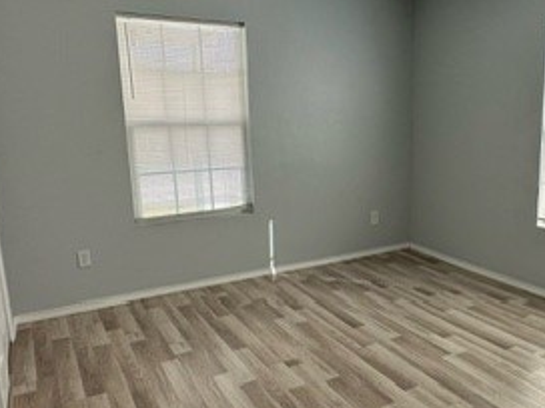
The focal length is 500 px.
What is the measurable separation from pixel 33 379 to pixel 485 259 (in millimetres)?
3314

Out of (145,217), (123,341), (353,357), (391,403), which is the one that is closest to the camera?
(391,403)

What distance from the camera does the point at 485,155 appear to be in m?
3.98

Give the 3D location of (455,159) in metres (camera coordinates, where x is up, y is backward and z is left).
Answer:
(0.41, -4.34, -1.70)

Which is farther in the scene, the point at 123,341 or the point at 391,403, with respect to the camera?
the point at 123,341

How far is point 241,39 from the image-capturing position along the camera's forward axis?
13.7ft

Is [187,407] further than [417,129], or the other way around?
[417,129]

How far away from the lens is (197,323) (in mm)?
3588

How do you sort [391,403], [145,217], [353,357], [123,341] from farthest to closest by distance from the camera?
[145,217] → [123,341] → [353,357] → [391,403]

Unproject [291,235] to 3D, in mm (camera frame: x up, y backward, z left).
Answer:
(-289, -4606, -228)

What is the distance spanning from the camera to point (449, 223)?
4.50m

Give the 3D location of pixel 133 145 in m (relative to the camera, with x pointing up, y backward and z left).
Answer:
(0.42, -3.99, 0.93)

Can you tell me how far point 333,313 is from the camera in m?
3.57

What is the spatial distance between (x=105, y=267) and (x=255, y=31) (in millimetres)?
2146

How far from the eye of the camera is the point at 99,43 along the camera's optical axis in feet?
12.5

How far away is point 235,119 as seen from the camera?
14.0 ft

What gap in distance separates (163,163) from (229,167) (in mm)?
513

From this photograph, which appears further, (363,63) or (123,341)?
(363,63)

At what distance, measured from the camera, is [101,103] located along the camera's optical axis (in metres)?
3.86

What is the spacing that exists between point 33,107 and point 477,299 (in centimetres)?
334

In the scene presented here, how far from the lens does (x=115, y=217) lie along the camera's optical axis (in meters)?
4.02

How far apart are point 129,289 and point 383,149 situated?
2565 millimetres

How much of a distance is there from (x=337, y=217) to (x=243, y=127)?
123 cm
